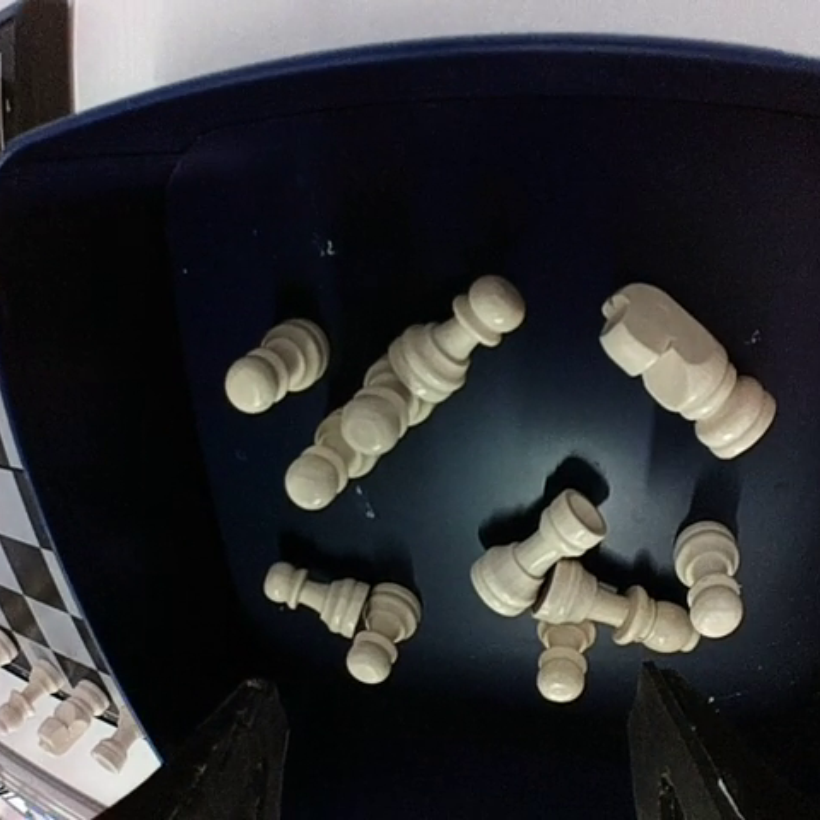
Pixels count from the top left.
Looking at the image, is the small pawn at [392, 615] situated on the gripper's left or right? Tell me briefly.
left

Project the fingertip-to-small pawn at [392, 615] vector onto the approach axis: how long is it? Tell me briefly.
4.7 centimetres forward.

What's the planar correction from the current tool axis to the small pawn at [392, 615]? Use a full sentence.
It's 1.7 centimetres left and 2.5 centimetres down in the gripper's frame.

